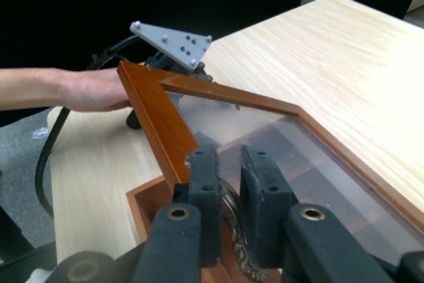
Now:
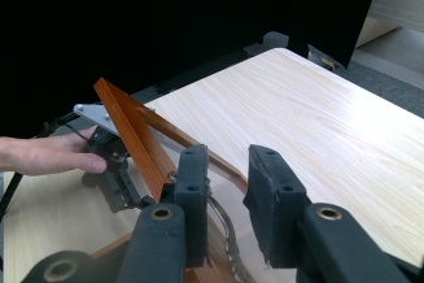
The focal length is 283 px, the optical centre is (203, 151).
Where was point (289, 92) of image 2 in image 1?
[346, 39]
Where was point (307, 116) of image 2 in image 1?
[368, 62]
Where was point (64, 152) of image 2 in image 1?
[115, 83]
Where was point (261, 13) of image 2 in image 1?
out of view
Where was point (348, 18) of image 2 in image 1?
out of view
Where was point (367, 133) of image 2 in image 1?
out of view
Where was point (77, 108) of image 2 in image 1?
[134, 26]
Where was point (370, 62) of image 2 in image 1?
hidden
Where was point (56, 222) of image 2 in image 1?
[102, 161]
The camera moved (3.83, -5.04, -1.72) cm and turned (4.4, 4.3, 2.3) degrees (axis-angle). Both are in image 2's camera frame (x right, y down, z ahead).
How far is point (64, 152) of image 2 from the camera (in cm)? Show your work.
Match in image 1: (115, 83)
Lens distortion: small
With the camera's turn undone = (115, 83) rotated by (-4.4, -4.3, -2.3) degrees = (90, 108)
Parallax in y = 108 - 152 = -44 px
Pixels from centre = 108 - 151 = -43 px
Depth = (focal length * move down - pixels from centre * move ahead) / parallax = (283 * (-5.04) - (-43) * (-1.72)) / (-44) = (-1426.32 - 73.96) / (-44) = -1500.28 / (-44) = 34.1 cm
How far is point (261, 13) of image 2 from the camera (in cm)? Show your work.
Match in image 1: out of view, so can't triangulate
Depth ~ 131.5 cm
